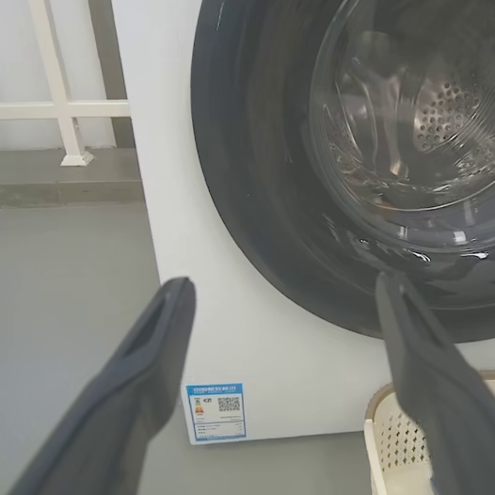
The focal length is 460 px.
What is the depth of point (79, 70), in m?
1.066
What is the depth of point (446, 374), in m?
0.079
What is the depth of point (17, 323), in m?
0.789
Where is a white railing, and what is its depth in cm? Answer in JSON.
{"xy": [58, 109], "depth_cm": 108.7}
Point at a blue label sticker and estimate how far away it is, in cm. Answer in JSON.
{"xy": [217, 398], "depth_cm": 53.4}
